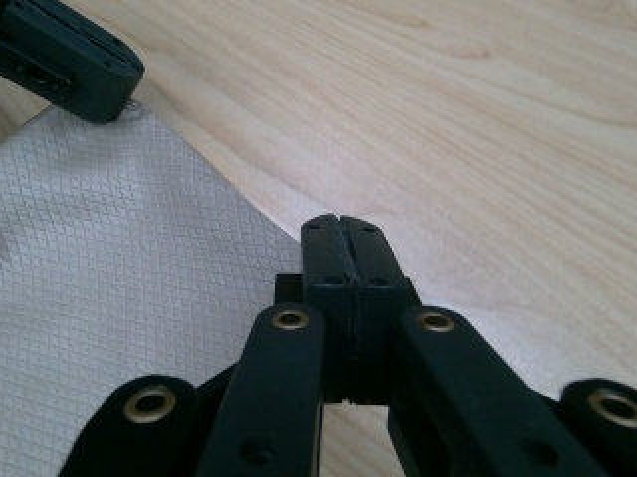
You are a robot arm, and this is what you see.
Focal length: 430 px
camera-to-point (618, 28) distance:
20.4 cm
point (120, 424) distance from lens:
5.1 cm
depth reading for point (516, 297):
13.9 cm
